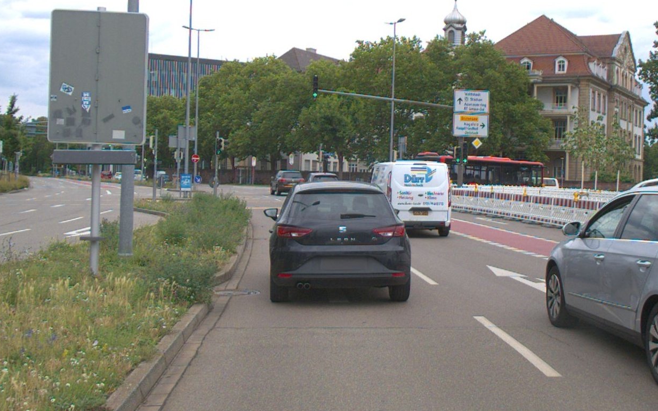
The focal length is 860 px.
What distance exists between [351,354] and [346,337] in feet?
2.80

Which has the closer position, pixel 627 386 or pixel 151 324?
pixel 627 386

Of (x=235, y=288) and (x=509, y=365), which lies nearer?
(x=509, y=365)

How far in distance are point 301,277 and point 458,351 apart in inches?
103

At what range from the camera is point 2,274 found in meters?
10.6

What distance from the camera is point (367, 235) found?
31.5 feet

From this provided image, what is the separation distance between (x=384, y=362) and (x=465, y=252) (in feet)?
37.4

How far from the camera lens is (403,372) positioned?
662 centimetres

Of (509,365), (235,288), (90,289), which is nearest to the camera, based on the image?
(509,365)

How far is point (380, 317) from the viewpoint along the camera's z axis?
9.30 m

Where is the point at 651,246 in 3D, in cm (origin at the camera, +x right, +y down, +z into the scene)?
(252, 30, 666)

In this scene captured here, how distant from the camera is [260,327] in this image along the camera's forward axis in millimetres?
8847

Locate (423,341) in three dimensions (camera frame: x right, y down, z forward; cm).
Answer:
(87, 119, 793)

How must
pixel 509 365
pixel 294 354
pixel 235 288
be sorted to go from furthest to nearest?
pixel 235 288 → pixel 294 354 → pixel 509 365

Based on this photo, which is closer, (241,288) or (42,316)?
(42,316)

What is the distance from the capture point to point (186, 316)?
8.66 meters

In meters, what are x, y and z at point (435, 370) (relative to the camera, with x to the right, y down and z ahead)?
(0.83, 1.22, 6.72)

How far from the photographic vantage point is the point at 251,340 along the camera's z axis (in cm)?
804

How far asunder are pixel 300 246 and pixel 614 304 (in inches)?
142

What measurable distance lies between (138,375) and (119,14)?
20.0 ft

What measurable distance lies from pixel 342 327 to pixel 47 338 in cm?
322

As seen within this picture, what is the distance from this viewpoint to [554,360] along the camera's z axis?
23.0 ft

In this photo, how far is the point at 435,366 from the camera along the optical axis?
684cm
